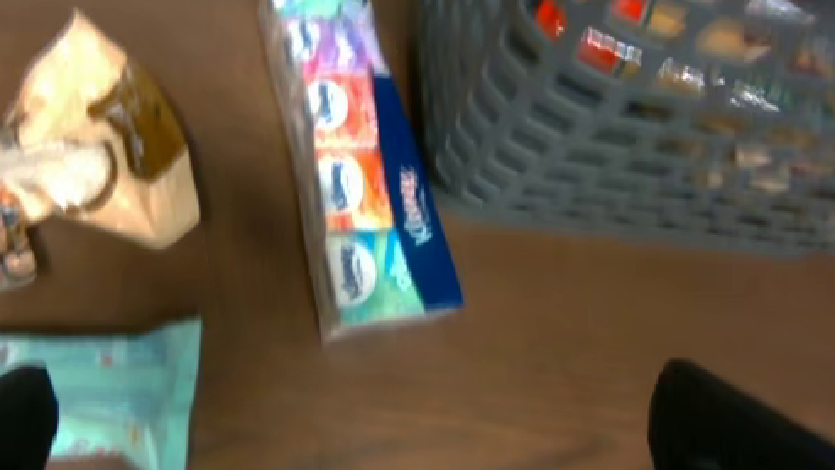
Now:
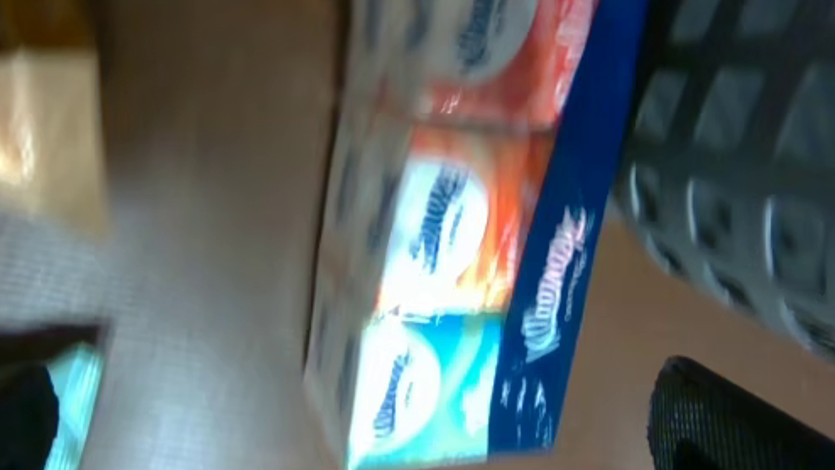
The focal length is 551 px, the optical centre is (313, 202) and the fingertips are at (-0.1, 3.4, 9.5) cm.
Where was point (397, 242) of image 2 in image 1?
[326, 198]
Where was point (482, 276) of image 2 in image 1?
[374, 208]
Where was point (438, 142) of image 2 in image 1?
[327, 152]
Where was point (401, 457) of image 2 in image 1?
[369, 308]
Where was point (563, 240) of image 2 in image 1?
[406, 183]
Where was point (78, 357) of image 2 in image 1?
[182, 324]
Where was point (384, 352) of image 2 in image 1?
[337, 248]
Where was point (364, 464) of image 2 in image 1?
[347, 314]
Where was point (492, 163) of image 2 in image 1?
[354, 157]
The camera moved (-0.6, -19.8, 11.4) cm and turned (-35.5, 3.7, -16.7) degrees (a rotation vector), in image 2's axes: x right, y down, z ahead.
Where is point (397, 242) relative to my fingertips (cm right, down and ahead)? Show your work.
In image 1: (326, 198)
Lens distortion: small
Without the rotation = (326, 198) rotated by (35.5, -3.7, 16.7) degrees = (348, -192)
Disparity in y = -192 - 242 = -434 px
Pixels from centre = -192 - 202 = -394 px
Depth = (focal length * move down - pixels from centre * move ahead) / disparity = (551 * (-19.8) - (-394) * 11.4) / (-434) = (-10909.8 - (-4491.6)) / (-434) = -6418.2 / (-434) = 14.8 cm
Right of the camera = (x - centre x) * depth / focal length = (397 - 313) * 14.8 / 551 = 2.3 cm
Down from the camera = (y - centre y) * depth / focal length = (242 - 202) * 14.8 / 551 = 1.1 cm
From the fingertips = (right, down, depth) - fingertips = (2.3, 1.1, 14.8) - (-0.1, 3.4, 9.5) = (2.4, -2.3, 5.3) cm
If I closed now, would that point be between the fingertips? no
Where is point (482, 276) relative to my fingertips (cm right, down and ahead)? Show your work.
In image 1: (374, 208)
Lens distortion: small
Without the rotation = (374, 208) rotated by (35.5, -3.7, 16.7) degrees = (399, -157)
Disparity in y = -157 - 276 = -433 px
Pixels from centre = -157 - 202 = -359 px
Depth = (focal length * move down - pixels from centre * move ahead) / disparity = (551 * (-19.8) - (-359) * 11.4) / (-433) = (-10909.8 - (-4092.6)) / (-433) = -6817.2 / (-433) = 15.7 cm
Right of the camera = (x - centre x) * depth / focal length = (482 - 313) * 15.7 / 551 = 4.8 cm
Down from the camera = (y - centre y) * depth / focal length = (276 - 202) * 15.7 / 551 = 2.1 cm
From the fingertips = (right, down, depth) - fingertips = (4.8, 2.1, 15.7) - (-0.1, 3.4, 9.5) = (4.9, -1.3, 6.2) cm
If I closed now, would that point be between the fingertips? no
